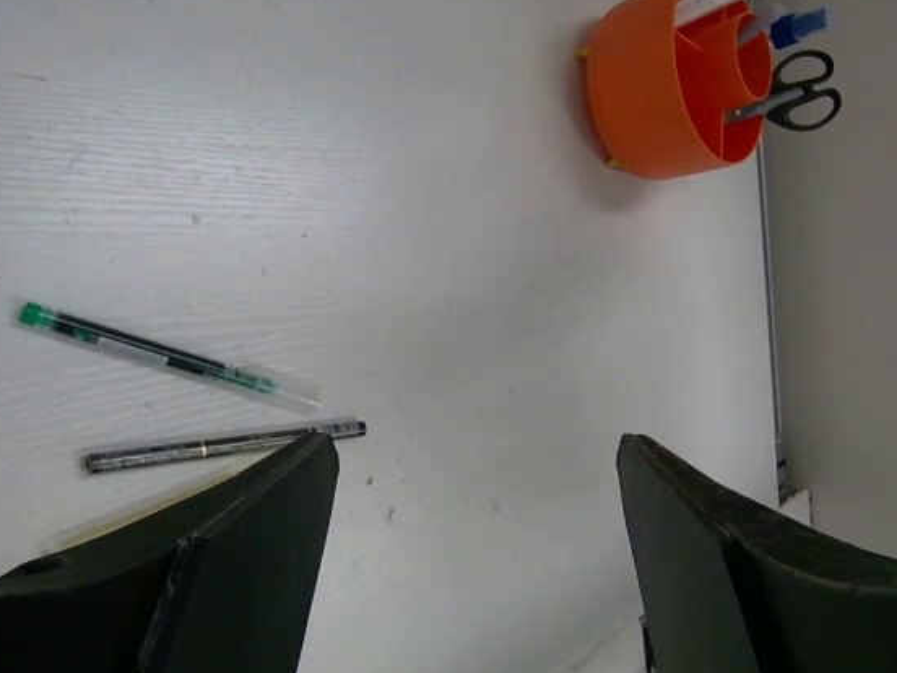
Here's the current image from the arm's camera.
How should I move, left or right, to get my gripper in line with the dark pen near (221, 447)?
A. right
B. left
B. left
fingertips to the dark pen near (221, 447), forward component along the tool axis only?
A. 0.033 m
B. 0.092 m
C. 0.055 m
B. 0.092 m
